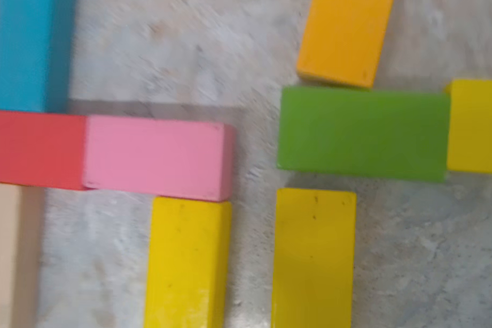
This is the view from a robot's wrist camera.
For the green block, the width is 2.9 cm.
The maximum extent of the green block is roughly 6.0 cm.
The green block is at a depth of 13.0 cm.
